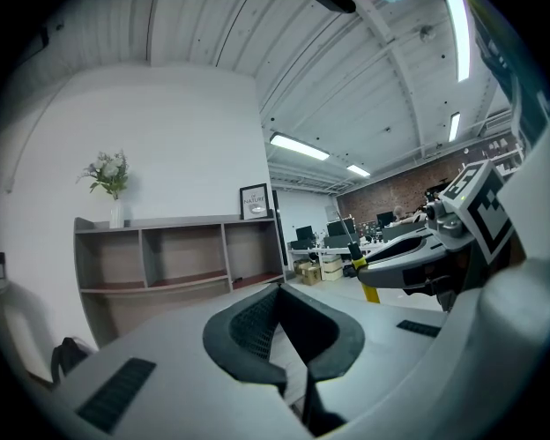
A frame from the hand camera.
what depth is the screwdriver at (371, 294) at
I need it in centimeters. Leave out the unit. 14.1
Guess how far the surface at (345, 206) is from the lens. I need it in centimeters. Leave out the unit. 535.5
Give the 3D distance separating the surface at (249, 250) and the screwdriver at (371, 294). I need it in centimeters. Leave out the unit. 62.8
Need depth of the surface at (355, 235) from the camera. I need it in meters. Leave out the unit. 2.286
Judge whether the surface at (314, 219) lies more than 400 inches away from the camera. No.
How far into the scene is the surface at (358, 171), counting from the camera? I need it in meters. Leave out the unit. 3.272
